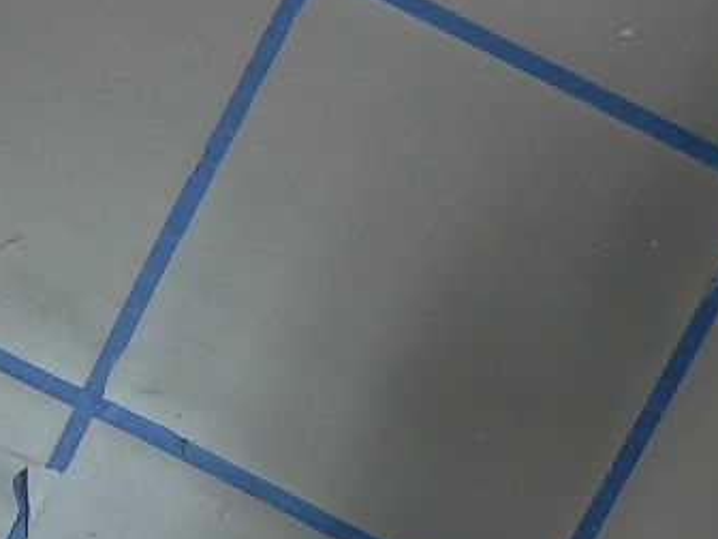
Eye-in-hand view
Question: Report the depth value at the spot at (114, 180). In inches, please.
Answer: 18.5in

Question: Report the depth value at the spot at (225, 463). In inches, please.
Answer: 18.6in

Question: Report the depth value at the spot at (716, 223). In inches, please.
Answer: 19.3in

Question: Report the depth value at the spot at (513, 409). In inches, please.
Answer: 19.0in

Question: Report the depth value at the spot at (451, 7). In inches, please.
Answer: 19.0in

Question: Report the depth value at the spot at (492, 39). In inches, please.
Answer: 19.0in

